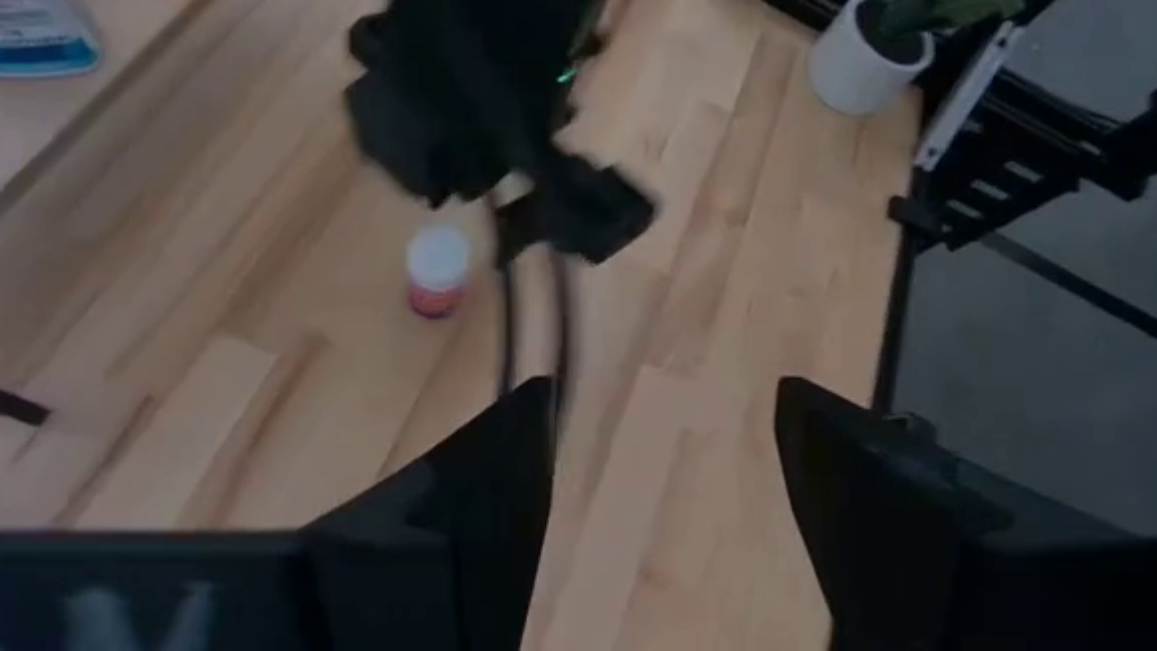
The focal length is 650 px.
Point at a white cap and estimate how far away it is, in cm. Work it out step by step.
Pixel: (439, 244)
Endpoints: (437, 226), (437, 290)
Size in the image = 290 - 226 = 64 px
True size ≈ 4.0 cm
Depth = focal length * true size / size in the image = 650 * 4.0 / 64 = 40.6 cm
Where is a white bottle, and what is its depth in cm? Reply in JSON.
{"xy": [32, 28], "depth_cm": 27.4}
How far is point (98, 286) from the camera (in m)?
0.41
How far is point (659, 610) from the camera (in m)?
0.44
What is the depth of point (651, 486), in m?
0.46
